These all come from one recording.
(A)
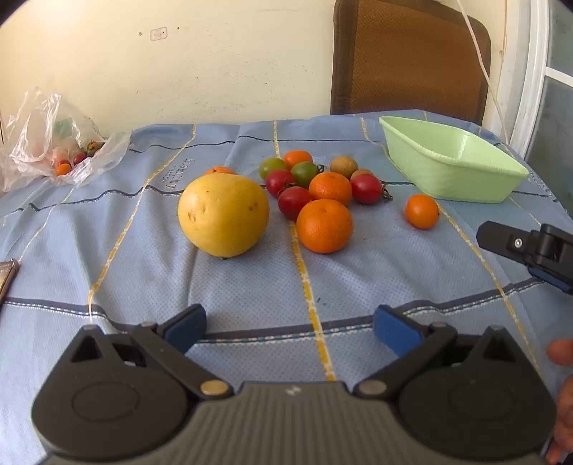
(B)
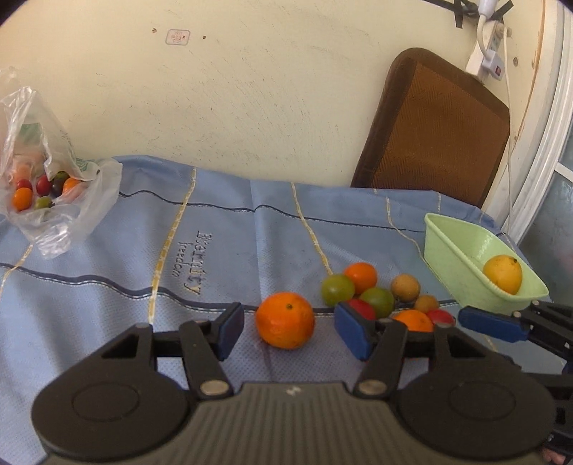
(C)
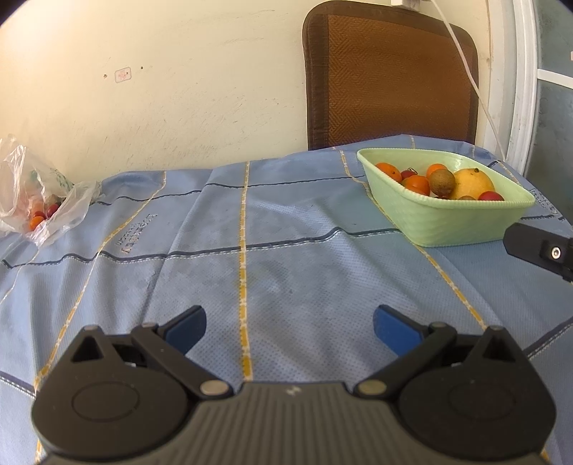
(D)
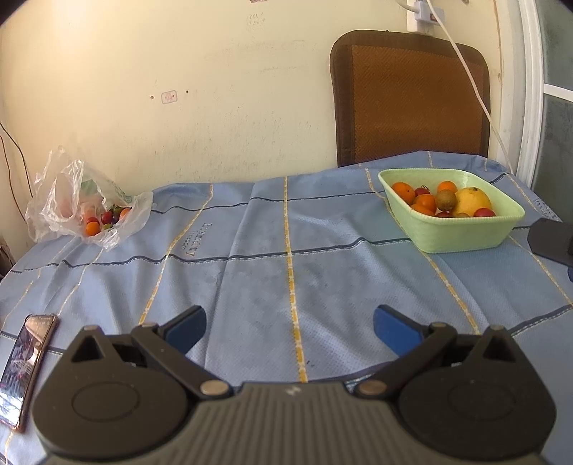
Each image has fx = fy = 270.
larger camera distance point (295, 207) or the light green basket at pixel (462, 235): point (295, 207)
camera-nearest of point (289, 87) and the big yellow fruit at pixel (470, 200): the big yellow fruit at pixel (470, 200)
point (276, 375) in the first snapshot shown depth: 5 inches
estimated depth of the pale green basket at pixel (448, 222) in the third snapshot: 7 inches
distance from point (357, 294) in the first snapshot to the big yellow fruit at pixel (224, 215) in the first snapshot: 4 inches
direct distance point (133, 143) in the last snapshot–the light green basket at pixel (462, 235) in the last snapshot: 24 inches
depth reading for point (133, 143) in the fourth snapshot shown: 18 inches
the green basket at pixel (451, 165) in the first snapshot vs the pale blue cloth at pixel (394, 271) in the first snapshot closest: the pale blue cloth
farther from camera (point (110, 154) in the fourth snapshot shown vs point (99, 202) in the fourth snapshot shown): point (110, 154) in the fourth snapshot shown
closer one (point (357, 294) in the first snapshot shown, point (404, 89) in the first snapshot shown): point (357, 294) in the first snapshot shown
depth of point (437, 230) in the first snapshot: 8 inches
